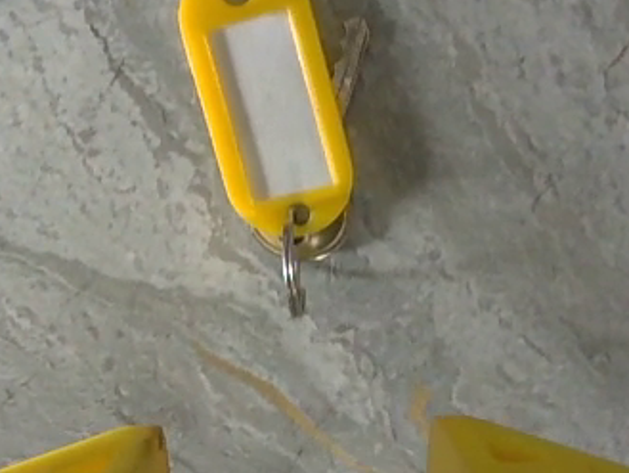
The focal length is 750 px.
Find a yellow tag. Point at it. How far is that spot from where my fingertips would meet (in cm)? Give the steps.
Where the fingertips would meet: at (299, 458), depth ≈ 9.3 cm
Yellow tag: at (247, 22), depth ≈ 12.4 cm
Ahead = object depth - fingertip depth = 12.4 - 9.3 = 3.1 cm
Right of the fingertips ≈ -0.8 cm
Down from the fingertips ≈ -6.1 cm
Total distance = √(ahead² + right² + down²) = √(3.1² + (-0.8)² + (-6.1)²) = 6.9 cm
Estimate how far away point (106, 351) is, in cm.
13.9
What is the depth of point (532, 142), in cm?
12.4
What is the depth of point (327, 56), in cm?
12.4
